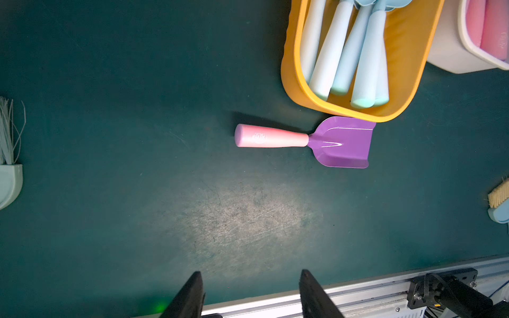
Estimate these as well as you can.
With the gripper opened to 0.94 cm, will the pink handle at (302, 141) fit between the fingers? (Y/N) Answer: N
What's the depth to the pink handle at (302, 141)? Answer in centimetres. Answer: approx. 24.4 cm
